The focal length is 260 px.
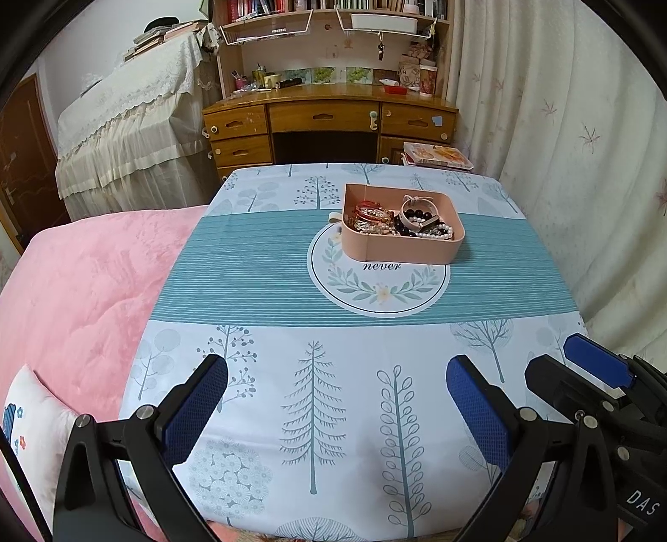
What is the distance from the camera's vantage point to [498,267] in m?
0.351

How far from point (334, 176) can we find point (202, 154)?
1079 mm

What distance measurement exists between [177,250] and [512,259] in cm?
72.9

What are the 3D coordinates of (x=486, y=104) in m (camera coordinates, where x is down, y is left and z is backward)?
(-0.651, -0.584, -0.720)

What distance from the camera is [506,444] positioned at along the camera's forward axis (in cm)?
5.3

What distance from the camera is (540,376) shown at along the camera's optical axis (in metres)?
0.085

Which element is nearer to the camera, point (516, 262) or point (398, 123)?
point (516, 262)

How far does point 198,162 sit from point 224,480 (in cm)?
143.8

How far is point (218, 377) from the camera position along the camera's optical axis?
0.314 ft

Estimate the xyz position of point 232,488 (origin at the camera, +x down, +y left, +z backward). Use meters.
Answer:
(0.207, 0.098, -0.171)

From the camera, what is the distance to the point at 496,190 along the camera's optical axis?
0.516 m

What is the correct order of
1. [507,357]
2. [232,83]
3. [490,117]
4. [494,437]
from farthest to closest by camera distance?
1. [232,83]
2. [490,117]
3. [507,357]
4. [494,437]

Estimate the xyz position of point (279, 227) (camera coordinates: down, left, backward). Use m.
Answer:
(-0.072, 0.089, -0.420)

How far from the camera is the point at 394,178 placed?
525 millimetres

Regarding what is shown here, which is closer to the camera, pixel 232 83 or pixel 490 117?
pixel 490 117

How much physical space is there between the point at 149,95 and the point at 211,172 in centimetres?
62.6

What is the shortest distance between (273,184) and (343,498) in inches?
21.16

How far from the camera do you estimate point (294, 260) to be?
0.367 meters

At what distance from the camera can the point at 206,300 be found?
324mm

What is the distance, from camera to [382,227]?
38.9cm

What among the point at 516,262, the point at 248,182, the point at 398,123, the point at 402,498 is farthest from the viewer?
the point at 398,123

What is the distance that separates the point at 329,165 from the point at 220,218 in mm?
275

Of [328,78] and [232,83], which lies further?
[328,78]
